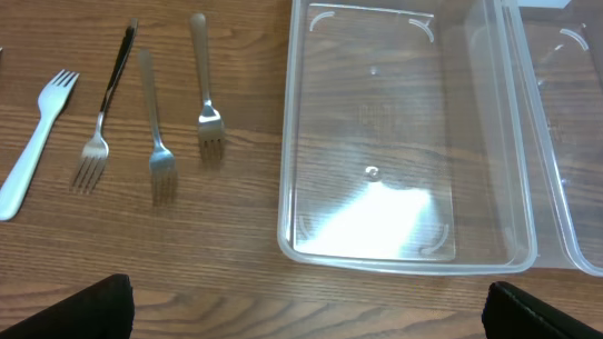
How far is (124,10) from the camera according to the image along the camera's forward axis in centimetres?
40.7

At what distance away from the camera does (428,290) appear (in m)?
0.33

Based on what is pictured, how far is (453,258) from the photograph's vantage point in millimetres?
341

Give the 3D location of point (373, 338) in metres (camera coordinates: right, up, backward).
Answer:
(0.063, -0.148, -0.315)

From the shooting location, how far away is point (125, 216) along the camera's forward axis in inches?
13.20

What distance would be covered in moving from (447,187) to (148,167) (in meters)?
0.30

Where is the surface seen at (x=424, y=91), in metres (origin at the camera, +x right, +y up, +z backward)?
(0.137, 0.087, -0.396)

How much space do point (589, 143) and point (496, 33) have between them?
7.34 inches

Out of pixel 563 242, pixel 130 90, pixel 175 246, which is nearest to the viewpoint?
pixel 563 242

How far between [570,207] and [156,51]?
0.47 meters

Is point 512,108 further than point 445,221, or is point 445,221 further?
point 445,221

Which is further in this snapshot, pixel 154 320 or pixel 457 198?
pixel 457 198

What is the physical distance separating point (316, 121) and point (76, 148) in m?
0.24

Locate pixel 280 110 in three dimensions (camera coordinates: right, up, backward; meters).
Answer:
(-0.021, 0.062, -0.379)

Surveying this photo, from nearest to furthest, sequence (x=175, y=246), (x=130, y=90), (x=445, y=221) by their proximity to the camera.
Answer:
(x=175, y=246), (x=445, y=221), (x=130, y=90)

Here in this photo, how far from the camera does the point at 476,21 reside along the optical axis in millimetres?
428

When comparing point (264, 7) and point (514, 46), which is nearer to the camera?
point (514, 46)

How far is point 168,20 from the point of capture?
40.6 centimetres

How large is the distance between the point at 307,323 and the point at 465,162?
0.23 metres

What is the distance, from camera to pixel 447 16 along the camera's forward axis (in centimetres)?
42.8

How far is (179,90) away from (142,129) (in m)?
0.06

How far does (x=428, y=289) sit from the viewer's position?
0.33 metres

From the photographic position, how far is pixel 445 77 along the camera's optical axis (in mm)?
404
